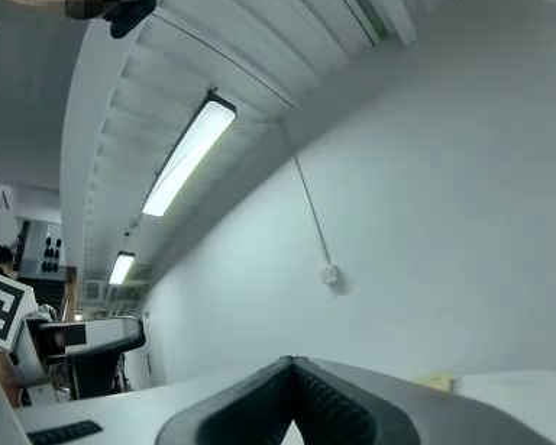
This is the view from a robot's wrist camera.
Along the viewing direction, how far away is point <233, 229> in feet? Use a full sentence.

Point <233, 229> appears at a camera distance of 6.1 feet.

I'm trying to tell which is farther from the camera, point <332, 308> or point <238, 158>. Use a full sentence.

Depth comparison of point <332, 308> and point <238, 158>: the farther is point <238, 158>.

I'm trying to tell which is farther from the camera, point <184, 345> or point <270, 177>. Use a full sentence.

Between point <270, 177> and point <184, 345>, the one that lies farther from the camera is point <184, 345>.

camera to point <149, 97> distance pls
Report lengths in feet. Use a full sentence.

The camera depth at point <149, 97> is 4.3 feet.

